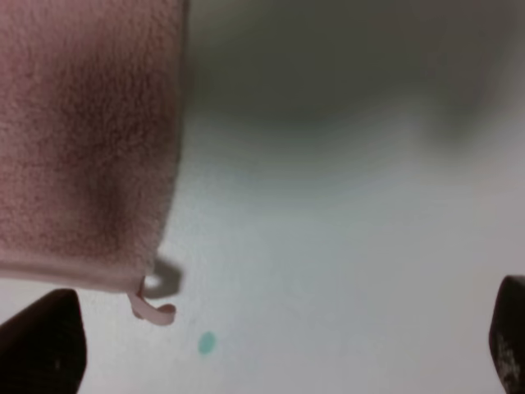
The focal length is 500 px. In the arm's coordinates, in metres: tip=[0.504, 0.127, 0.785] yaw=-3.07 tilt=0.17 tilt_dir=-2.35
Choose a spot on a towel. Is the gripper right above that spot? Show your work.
Towel: at (90, 67)
Going straight down, the gripper lands at: (255, 241)
Gap right in the image ≈ -0.049 m
Gap up in the image ≈ 0.060 m
Image right, in the arm's axes = (cos(yaw), sin(yaw)) = (cos(-3.07), sin(-3.07)) = (-0.997, -0.072)
Image up, in the arm's axes = (-sin(yaw), cos(yaw)) = (0.072, -0.997)
Move = gap right × image right + gap up × image up = -0.049 × (-0.997, -0.072) + 0.060 × (0.072, -0.997) = (0.053, -0.056) m
Goal = tip + move = (0.504, 0.127) + (0.053, -0.056) = (0.557, 0.071) m
Length of the move = √(0.053² + (-0.056)²) = 0.077 m
Lined up (within 0.02 m)? 0.077 ≥ 0.02, so no
